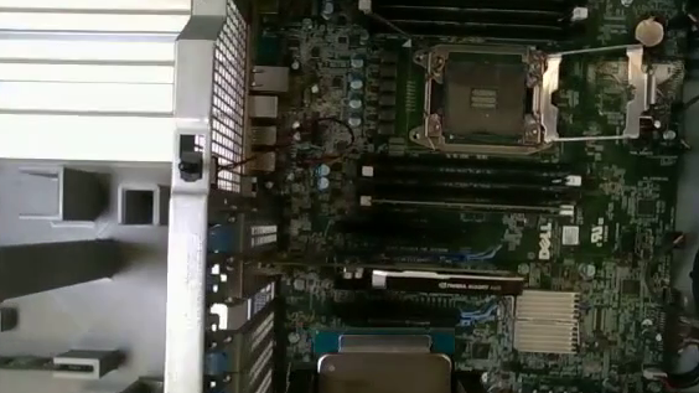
Q: Guess how far the finned silver heatsink at (548,314) is from the lens. In centimetres, please. Return JSON.
A: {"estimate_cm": 35.0}
Q: Confirm or deny: the finned silver heatsink at (548,314) is wider than 2.6 cm. Return JSON.
A: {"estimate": true}
